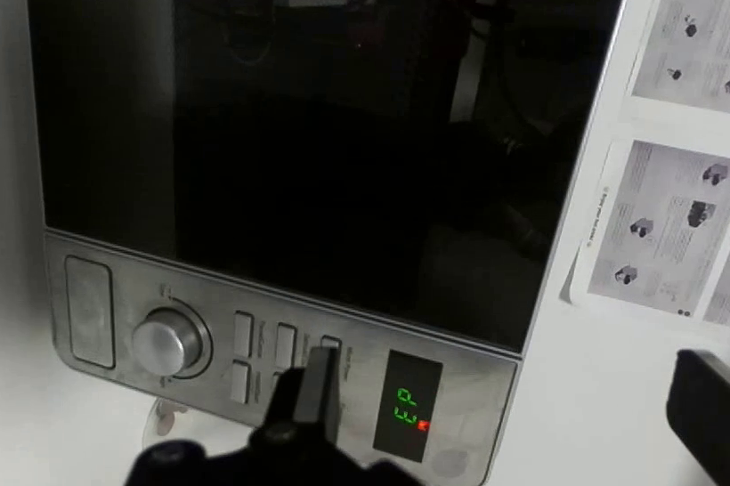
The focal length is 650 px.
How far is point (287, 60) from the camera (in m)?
0.258
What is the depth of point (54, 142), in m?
0.306
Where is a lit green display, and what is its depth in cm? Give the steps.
Position in the image: (409, 406)
Edge pixels: (381, 401), (433, 412)
Span in pixels = sqrt((433 - 381)^2 + (412 - 401)^2) = 53 px
Physical span ≈ 2.4 cm
Distance from the camera = focal length * physical span / span in pixels = 650 * 2.4 / 53 = 29.4 cm
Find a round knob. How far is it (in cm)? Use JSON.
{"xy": [166, 343], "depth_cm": 30.7}
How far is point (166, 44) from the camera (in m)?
0.277
